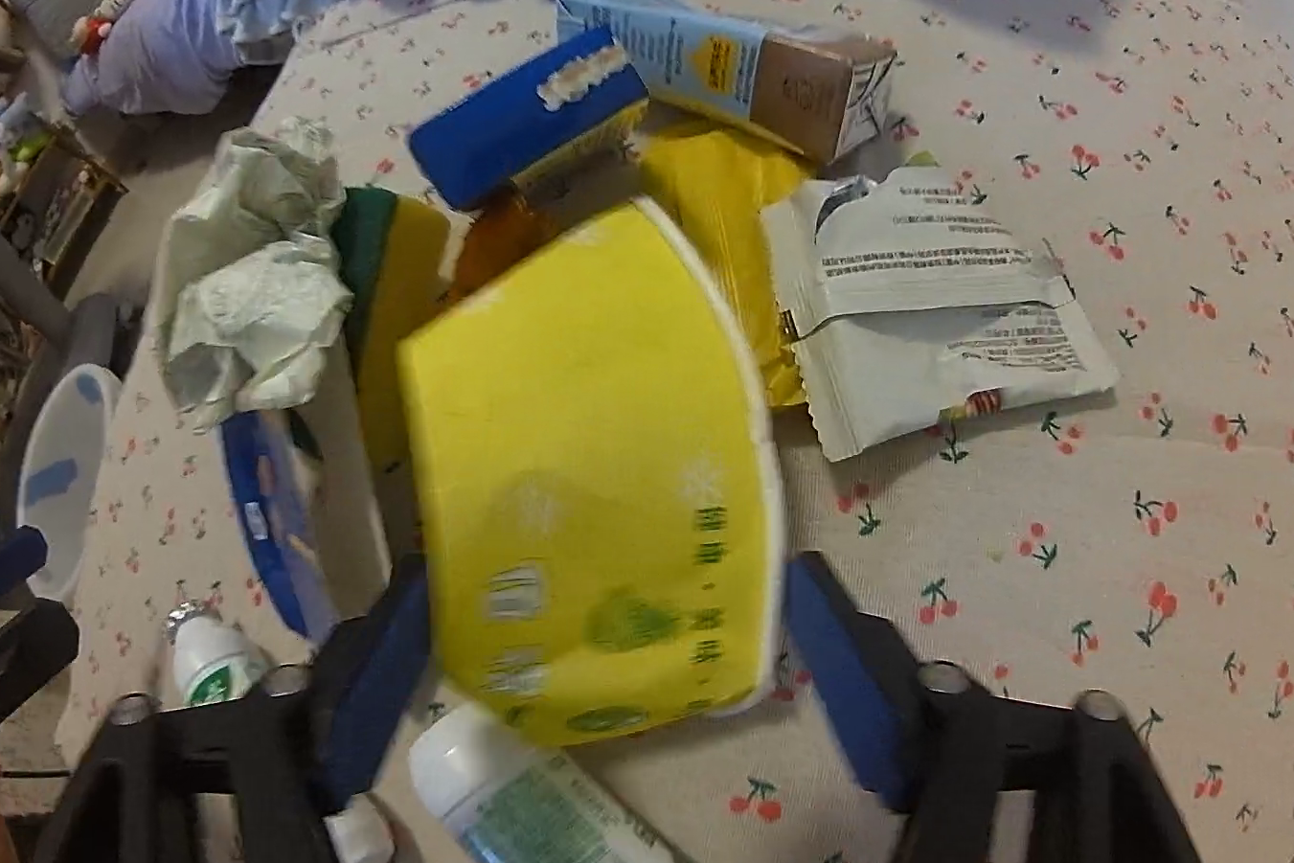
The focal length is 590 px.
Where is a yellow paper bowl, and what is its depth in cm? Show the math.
Position in the image: (594, 465)
Edges: (417, 498), (776, 449)
Apparent span = sqrt((776 - 417)^2 + (498 - 449)^2) = 362 px
Real span ≈ 7.0 cm
Depth = focal length * real span / apparent span = 590 * 7.0 / 362 = 11.4 cm
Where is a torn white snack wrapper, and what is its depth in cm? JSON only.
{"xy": [939, 311], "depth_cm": 13.9}
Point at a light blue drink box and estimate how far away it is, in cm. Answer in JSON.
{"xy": [709, 62], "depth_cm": 16.3}
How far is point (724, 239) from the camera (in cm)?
16.6
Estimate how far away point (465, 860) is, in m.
0.140
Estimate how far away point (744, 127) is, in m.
0.174
